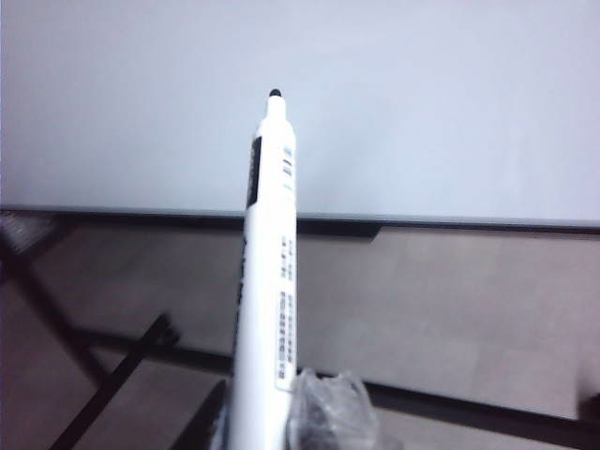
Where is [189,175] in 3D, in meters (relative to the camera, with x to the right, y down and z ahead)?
(-0.157, -0.065, 0.581)

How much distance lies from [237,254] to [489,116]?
4.918 ft

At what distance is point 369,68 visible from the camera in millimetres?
396

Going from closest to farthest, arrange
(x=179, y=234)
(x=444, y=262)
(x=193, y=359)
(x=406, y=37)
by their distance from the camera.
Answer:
(x=406, y=37) < (x=193, y=359) < (x=444, y=262) < (x=179, y=234)

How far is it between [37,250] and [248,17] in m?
2.396

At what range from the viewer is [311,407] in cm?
8.6

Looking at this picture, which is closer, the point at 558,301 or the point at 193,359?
the point at 193,359

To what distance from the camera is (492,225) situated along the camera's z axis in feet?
1.470

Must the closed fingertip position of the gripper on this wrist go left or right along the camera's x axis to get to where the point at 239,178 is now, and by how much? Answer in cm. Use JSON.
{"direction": "left", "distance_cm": 7.6}

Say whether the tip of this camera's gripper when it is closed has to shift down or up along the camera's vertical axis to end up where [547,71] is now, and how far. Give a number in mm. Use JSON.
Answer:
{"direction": "up", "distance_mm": 159}

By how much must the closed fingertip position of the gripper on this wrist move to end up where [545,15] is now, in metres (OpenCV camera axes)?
(0.189, -0.193, 0.224)

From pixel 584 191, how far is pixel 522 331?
34.74 inches

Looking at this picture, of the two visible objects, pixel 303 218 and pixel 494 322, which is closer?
pixel 303 218

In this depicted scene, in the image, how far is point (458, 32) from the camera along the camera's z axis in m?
0.350

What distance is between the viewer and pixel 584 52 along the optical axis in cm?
32.5

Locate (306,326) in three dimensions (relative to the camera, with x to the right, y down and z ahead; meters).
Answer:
(0.002, 0.330, 1.363)

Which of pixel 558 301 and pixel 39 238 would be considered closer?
pixel 558 301

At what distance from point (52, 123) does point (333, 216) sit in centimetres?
43.9

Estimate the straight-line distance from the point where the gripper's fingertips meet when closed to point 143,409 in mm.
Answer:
1366

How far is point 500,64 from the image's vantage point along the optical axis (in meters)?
0.352

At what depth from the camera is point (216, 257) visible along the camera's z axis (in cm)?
181.6

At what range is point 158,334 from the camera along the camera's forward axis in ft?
4.532

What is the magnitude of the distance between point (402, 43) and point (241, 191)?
279 mm

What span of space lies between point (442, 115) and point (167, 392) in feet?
3.997

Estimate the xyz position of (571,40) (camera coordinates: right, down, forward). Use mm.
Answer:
(202, -139, 324)

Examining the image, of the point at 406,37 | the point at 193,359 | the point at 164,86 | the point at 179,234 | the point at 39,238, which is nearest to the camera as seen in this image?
the point at 406,37

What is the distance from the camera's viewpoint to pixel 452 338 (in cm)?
118.4
